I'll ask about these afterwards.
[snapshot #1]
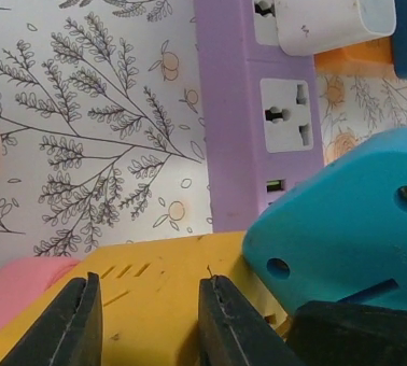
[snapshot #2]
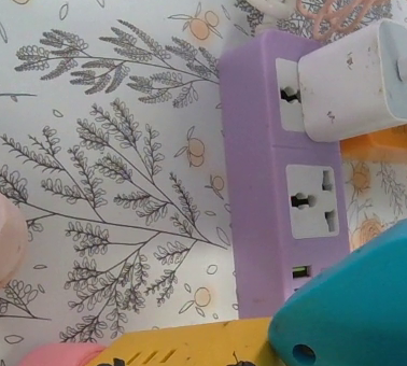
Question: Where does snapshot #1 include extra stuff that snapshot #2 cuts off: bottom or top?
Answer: Bottom.

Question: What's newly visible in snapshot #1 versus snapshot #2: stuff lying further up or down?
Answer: Down.

